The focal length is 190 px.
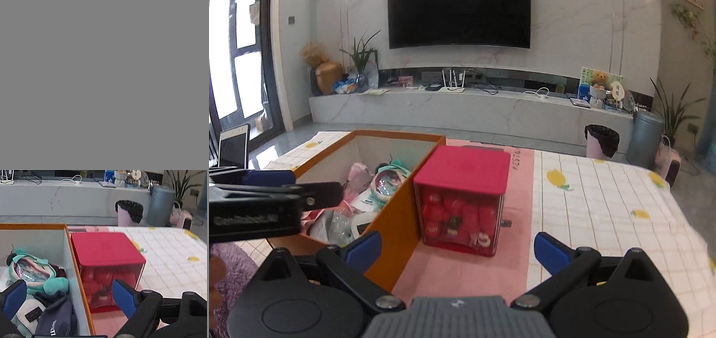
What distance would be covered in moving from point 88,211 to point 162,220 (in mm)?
744

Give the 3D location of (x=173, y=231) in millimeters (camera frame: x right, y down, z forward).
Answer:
(295, -86, 767)

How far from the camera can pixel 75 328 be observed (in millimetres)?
278

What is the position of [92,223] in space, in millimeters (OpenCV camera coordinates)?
(-98, -281, 1761)

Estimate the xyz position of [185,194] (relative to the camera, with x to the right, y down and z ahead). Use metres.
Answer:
(1.124, -0.759, 2.348)

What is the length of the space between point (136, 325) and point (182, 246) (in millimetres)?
655

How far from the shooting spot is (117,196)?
1829 millimetres

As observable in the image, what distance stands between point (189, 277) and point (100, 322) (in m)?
0.302

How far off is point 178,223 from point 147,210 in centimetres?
37.5

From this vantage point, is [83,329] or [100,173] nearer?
[83,329]

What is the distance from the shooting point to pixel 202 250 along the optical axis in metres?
0.656

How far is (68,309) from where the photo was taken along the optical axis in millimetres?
297

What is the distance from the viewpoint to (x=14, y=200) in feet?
5.169

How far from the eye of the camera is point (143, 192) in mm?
1873

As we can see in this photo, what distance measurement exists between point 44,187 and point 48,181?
17.6 cm

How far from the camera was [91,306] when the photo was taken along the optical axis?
0.352 meters

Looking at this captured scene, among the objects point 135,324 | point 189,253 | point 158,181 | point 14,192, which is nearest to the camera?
point 135,324

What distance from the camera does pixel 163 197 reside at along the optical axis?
1.743m

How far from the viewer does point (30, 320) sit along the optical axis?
0.274m

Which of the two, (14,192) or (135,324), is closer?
(135,324)

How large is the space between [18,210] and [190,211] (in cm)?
218.7

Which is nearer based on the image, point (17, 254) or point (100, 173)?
point (17, 254)

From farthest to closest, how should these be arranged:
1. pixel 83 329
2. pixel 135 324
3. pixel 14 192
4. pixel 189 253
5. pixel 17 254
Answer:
pixel 14 192, pixel 189 253, pixel 17 254, pixel 83 329, pixel 135 324
